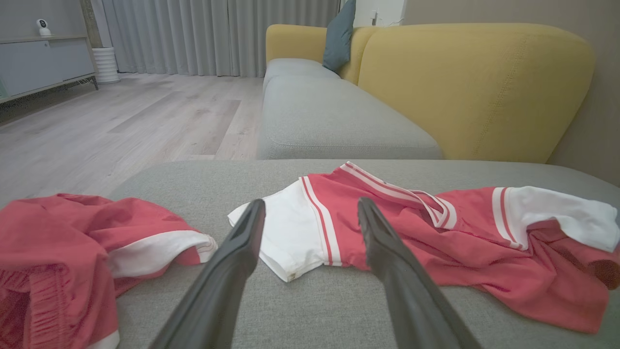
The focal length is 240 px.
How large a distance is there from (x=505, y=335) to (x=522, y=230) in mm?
115

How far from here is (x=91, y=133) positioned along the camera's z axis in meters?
1.41

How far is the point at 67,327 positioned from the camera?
0.15 meters

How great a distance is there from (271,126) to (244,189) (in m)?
0.40

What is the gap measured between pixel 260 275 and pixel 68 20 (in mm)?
3611

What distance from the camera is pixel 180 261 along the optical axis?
0.24m

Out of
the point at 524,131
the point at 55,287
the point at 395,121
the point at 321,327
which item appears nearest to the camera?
the point at 55,287

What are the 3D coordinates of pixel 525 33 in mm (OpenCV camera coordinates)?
(534, -376, 553)

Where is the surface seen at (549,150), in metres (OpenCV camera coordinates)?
(0.730, -0.104, 0.688)

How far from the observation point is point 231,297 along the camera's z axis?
6.8 cm

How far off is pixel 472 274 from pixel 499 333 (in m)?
0.05

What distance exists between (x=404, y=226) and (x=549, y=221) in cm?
14.6

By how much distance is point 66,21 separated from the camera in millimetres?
2215

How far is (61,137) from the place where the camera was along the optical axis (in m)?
1.33

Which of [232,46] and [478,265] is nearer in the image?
[478,265]

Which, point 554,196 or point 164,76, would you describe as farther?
point 164,76

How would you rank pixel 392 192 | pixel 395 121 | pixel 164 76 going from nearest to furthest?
pixel 392 192, pixel 395 121, pixel 164 76

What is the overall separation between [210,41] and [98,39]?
1246mm

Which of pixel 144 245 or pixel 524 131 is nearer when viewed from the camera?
pixel 144 245

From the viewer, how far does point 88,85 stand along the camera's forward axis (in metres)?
2.47

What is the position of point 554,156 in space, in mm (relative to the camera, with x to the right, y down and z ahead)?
(762, -88, 702)

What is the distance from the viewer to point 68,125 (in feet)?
4.86

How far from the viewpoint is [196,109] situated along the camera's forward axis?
6.362ft
